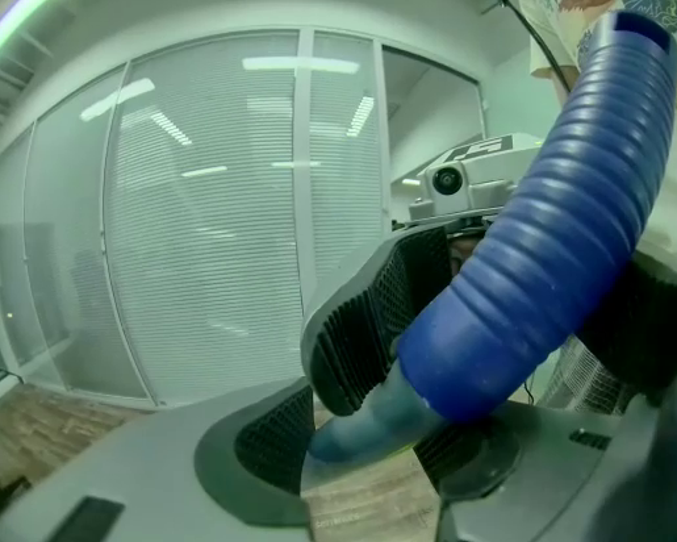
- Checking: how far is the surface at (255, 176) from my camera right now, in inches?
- About 37.8 in from the camera.
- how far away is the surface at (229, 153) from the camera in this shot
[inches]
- Approximately 36.0 in.
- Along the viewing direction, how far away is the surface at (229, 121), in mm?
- Depth: 881 mm.
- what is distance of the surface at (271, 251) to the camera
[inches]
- Estimated at 40.6 in.
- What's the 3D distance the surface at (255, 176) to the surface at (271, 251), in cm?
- I get 40.3 cm.
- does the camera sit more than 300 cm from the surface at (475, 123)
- no
